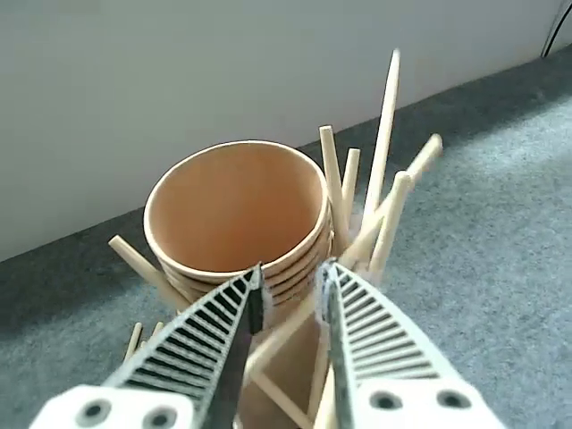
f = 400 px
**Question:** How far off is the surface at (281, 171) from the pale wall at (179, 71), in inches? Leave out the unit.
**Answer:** 9.5

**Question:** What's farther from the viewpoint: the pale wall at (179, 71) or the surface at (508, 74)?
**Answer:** surface at (508, 74)

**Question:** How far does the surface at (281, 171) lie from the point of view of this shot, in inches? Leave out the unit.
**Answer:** 7.5

